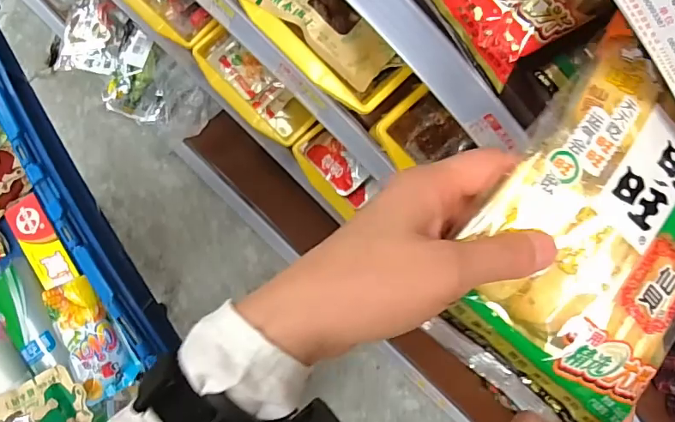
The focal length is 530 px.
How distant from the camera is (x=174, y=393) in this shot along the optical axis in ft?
0.600

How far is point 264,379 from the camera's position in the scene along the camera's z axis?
18.8 cm

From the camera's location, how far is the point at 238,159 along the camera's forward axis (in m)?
0.900

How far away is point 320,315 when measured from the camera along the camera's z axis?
0.187 m

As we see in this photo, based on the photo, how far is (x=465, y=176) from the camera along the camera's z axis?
22.5cm

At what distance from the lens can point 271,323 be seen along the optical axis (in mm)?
190

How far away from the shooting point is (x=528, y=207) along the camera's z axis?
0.721ft

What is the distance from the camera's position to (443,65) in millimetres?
335
